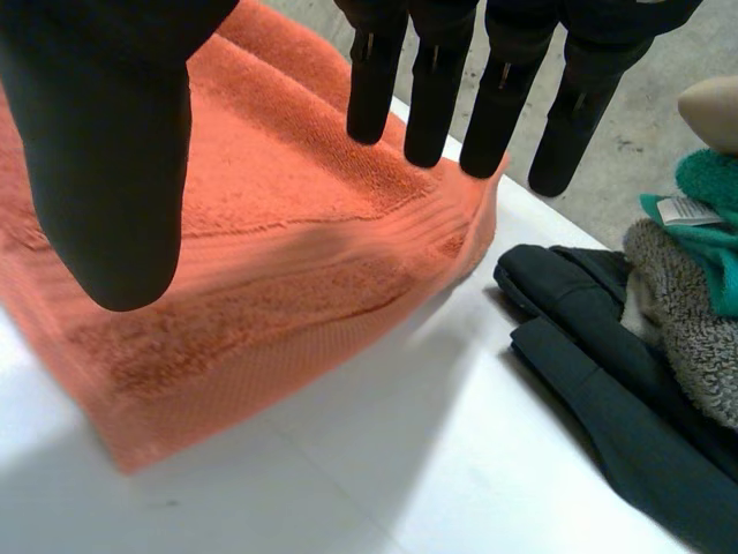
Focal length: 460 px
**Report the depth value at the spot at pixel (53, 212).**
7.0 centimetres

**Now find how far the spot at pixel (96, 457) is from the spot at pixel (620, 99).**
59.8 centimetres

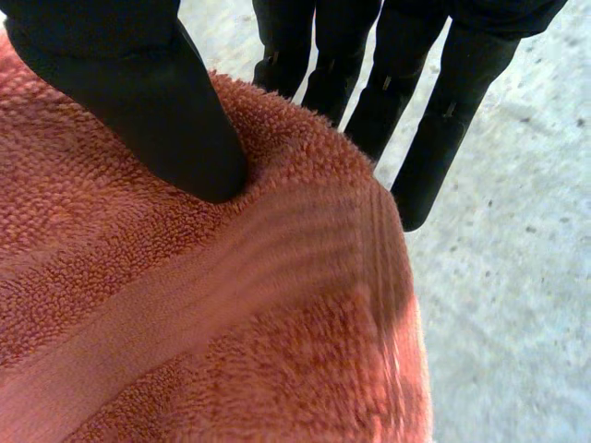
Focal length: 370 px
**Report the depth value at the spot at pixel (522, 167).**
47.9 centimetres

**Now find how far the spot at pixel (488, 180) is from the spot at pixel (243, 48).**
42.6 centimetres

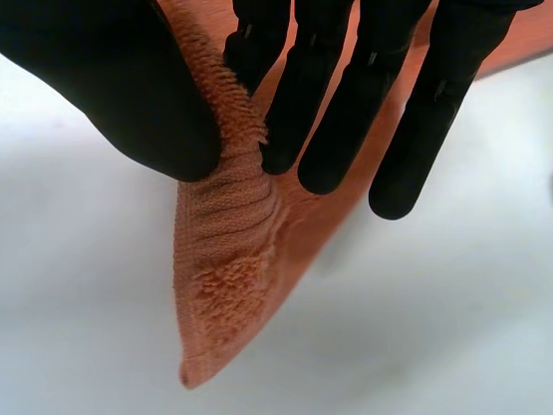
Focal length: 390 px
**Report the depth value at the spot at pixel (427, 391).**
21.2 centimetres

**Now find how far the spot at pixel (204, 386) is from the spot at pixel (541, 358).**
18.5 centimetres

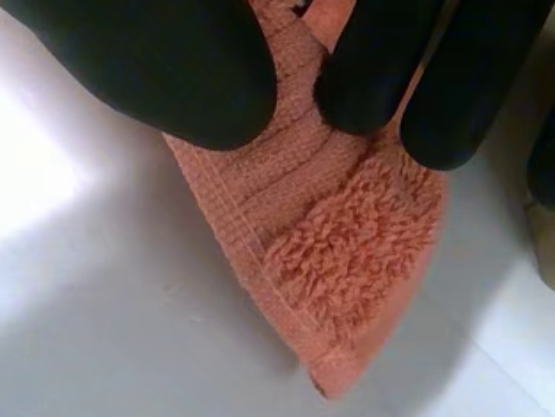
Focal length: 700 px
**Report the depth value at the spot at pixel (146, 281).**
15.4 centimetres

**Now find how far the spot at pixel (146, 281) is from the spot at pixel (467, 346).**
7.9 centimetres

